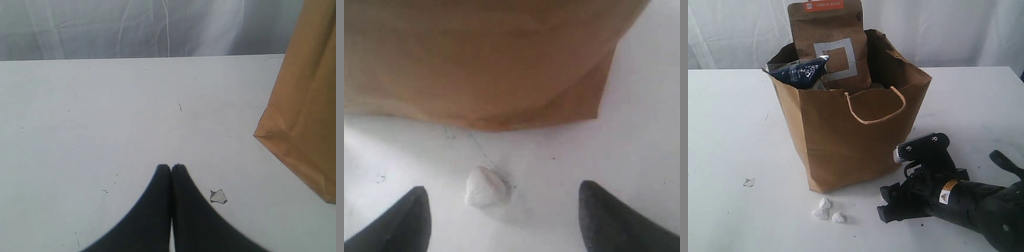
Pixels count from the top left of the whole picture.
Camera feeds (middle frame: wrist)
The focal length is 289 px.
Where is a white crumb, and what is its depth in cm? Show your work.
Position in the image: (485, 188)
Endpoints: (467, 186), (506, 189)
Size in the image = √((506 - 467)² + (189 - 186)²) = 39 px
Actual size ≈ 2.4 cm
Depth = focal length × actual size / size in the image = 289 × 2.4 / 39 = 17.8 cm
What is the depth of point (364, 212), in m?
0.174
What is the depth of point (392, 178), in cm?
18.3
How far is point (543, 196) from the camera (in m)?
0.172
